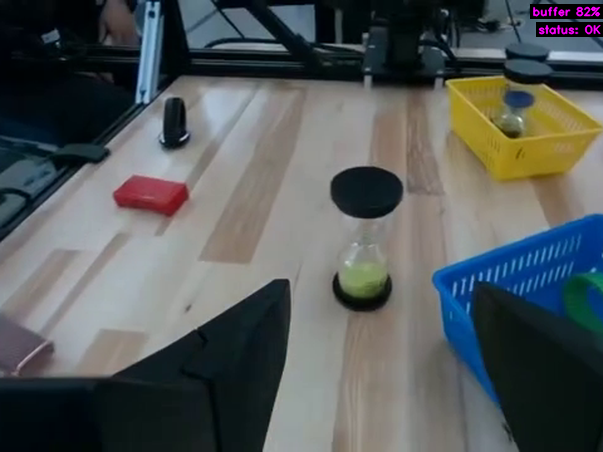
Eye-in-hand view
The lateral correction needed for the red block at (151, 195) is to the left.
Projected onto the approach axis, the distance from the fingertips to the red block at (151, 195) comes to 28.2 cm.
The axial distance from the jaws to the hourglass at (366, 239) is 15.8 cm.
